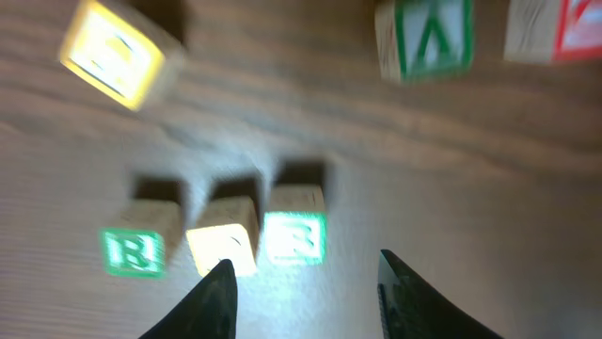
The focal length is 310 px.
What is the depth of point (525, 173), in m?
0.174
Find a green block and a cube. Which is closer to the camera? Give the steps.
Green block: at (133, 246), depth: about 15.4 cm
Cube: at (425, 36), depth: about 11.9 cm
Comparison: 11.9 < 15.4
Closer to the camera: cube
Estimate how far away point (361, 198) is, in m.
0.179
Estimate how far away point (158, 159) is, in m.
0.169
